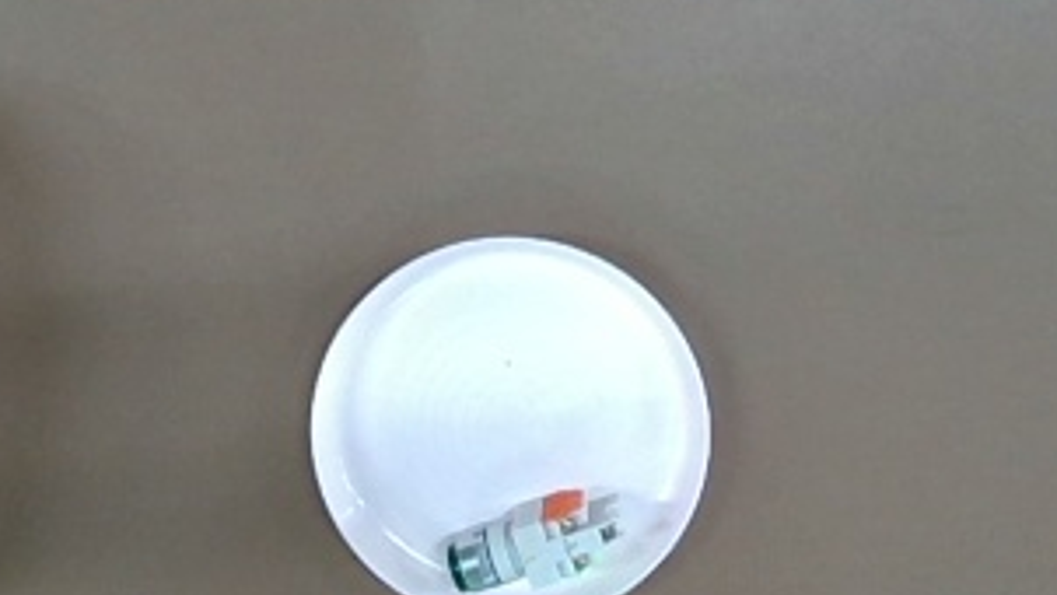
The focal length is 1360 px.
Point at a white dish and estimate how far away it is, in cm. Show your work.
Location: (512, 369)
Opposite edges: (313, 432), (708, 432)
Apparent span = 708 − 313 = 395 px
Actual span ≈ 18.4 cm
Distance = focal length × actual span ÷ apparent span = 1360 × 18.4 ÷ 395 = 63.4 cm
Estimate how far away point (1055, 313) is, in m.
0.628
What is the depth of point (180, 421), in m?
0.651
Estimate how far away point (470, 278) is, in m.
0.630
